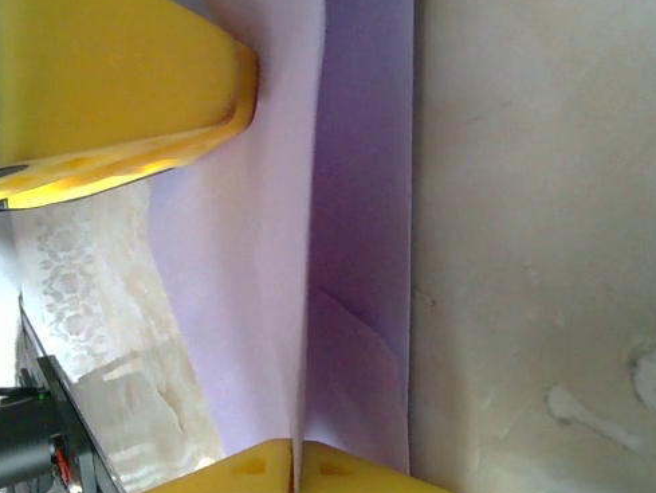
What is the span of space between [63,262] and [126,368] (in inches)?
5.54

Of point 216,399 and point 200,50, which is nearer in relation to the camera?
point 200,50

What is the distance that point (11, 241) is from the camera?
0.647 meters

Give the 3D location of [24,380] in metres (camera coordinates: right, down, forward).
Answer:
(-0.351, 0.155, 0.581)

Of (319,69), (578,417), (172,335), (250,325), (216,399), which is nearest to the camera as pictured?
(578,417)

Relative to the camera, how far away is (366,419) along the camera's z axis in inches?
3.43

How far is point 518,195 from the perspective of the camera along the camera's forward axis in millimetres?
61

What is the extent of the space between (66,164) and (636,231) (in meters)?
0.079

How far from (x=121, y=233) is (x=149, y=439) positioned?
0.086 meters

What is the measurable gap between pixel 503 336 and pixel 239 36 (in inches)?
2.86

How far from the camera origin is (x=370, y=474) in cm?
7.5

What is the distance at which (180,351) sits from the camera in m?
0.165

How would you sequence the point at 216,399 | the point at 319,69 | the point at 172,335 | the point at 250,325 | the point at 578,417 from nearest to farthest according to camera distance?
the point at 578,417 < the point at 319,69 < the point at 250,325 < the point at 216,399 < the point at 172,335

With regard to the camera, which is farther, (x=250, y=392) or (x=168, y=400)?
(x=168, y=400)

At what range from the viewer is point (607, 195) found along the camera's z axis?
2.11 inches

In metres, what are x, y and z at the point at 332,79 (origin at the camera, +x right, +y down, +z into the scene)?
(0.000, -0.026, 0.082)

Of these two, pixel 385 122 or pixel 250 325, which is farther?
pixel 250 325

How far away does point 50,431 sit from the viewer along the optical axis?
1.285 feet

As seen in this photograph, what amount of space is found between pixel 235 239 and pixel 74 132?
1.85 inches

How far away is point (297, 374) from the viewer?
100mm

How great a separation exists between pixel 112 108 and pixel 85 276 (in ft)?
0.748

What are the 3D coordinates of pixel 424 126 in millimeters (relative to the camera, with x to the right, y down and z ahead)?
(13, -16, 72)

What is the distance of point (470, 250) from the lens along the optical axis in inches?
2.67
